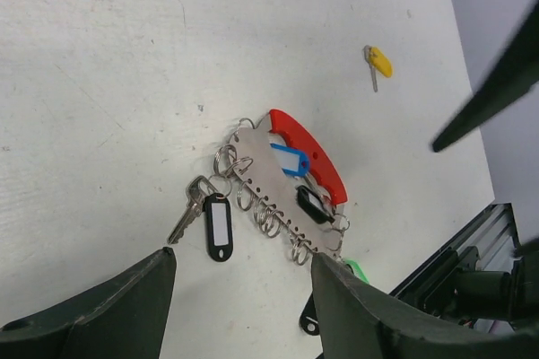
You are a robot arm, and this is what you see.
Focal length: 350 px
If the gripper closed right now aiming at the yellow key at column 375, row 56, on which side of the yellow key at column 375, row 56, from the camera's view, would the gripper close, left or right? Left.
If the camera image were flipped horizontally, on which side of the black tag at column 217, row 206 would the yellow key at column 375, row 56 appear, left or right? Left.
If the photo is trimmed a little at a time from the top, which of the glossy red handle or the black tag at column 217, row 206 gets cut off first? The glossy red handle.
